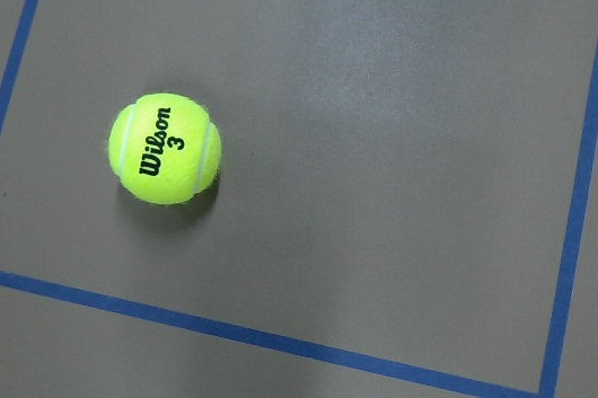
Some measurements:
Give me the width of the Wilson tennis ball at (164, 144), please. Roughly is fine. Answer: roughly 7 centimeters
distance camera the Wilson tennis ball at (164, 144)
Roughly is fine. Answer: Around 30 centimeters.
